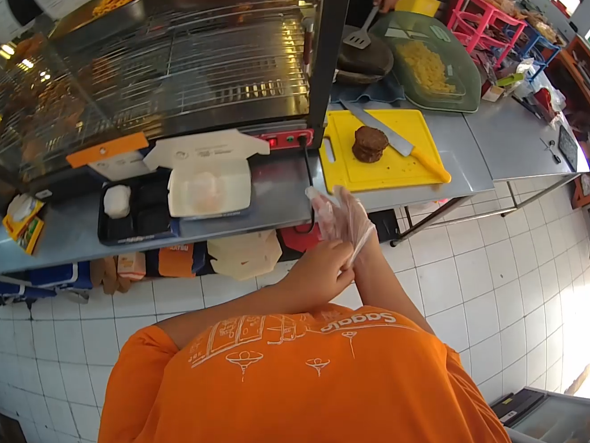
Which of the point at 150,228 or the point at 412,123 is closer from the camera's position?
the point at 150,228

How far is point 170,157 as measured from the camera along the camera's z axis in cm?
56.8

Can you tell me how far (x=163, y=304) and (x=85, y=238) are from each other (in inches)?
31.76

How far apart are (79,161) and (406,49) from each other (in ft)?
3.50

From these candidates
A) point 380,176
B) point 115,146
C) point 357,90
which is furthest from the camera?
point 357,90

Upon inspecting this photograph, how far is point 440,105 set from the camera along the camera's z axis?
2.474 feet

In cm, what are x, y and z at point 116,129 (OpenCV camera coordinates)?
(-43.7, -23.3, 54.9)

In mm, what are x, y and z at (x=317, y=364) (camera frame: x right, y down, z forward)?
(21, 123, 214)

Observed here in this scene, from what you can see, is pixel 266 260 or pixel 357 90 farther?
pixel 266 260

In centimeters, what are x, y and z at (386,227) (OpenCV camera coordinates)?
(50.1, 3.1, 144.3)

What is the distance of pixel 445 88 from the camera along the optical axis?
74.4 centimetres

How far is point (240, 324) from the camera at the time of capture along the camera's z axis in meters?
0.25

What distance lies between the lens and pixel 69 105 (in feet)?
1.54

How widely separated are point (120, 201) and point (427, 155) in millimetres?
819

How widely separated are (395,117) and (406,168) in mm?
168

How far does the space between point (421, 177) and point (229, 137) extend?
50.3 centimetres

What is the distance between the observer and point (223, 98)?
59.2 centimetres

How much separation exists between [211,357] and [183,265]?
1.16m

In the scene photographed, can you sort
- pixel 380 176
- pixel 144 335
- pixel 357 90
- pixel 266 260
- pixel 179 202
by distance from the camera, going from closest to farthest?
pixel 144 335
pixel 179 202
pixel 380 176
pixel 357 90
pixel 266 260

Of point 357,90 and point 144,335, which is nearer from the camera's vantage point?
point 144,335

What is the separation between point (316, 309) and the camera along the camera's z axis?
14.59 inches

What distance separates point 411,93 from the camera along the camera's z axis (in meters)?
0.75

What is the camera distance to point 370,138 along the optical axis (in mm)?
641
